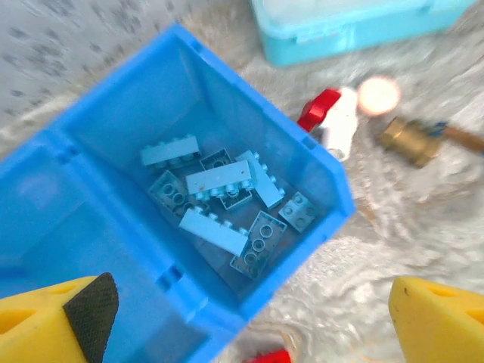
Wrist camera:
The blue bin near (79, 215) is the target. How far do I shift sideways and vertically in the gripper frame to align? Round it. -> Left: 8 inches / down: 4 inches.
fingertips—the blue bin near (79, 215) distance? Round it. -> 12 inches.
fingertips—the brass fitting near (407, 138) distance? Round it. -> 12 inches.
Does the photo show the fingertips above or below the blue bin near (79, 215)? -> Below.
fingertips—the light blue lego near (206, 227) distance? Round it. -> 7 inches.
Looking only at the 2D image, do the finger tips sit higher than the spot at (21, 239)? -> No.
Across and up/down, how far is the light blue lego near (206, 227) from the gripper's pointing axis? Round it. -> Left: 2 inches / down: 3 inches.
